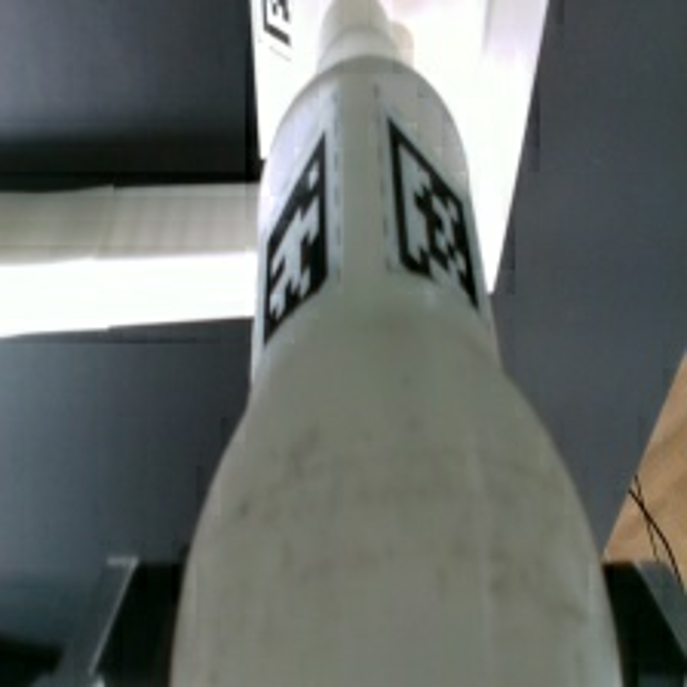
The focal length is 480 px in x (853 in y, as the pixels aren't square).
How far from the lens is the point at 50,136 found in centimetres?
20.3

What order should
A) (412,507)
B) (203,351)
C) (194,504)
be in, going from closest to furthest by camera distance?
1. (412,507)
2. (203,351)
3. (194,504)

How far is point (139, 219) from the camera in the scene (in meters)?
0.20

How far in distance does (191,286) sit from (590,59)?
0.18m

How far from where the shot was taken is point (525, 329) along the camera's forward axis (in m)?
0.28

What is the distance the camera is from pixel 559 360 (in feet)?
0.95

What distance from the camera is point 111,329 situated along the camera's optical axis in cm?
24.5

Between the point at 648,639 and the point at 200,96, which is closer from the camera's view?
the point at 648,639

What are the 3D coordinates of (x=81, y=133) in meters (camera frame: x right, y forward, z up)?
(-0.112, 0.204, 0.048)

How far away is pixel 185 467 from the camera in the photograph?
0.29 metres

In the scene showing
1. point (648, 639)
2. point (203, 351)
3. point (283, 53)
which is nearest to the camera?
point (648, 639)

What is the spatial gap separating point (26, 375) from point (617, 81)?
301 millimetres

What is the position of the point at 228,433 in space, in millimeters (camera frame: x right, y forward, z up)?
(-70, 283, -32)

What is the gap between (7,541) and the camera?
11.70 inches

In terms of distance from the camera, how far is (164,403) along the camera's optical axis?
0.27 metres

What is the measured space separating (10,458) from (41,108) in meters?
0.13

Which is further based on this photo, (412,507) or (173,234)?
(173,234)

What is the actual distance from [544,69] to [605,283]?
92 mm

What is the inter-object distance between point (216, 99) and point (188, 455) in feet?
0.43

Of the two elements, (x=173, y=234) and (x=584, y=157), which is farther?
(x=584, y=157)

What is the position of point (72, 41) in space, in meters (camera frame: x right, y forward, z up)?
(-0.108, 0.190, 0.065)

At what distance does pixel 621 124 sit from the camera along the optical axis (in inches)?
9.16

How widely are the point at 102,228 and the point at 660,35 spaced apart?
9.75 inches
